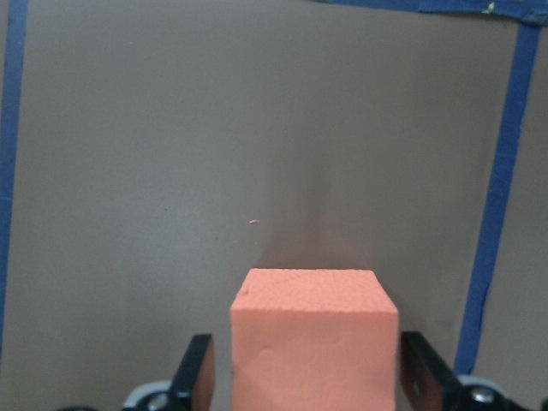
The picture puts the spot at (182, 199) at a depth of 0.197 metres.
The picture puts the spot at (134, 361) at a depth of 0.205 metres.
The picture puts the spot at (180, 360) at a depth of 0.203 metres.
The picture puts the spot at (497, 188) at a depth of 0.186 metres.
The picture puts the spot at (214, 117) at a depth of 0.193 metres.
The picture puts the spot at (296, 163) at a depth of 0.192 metres.
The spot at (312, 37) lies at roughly 0.187 metres from the camera.
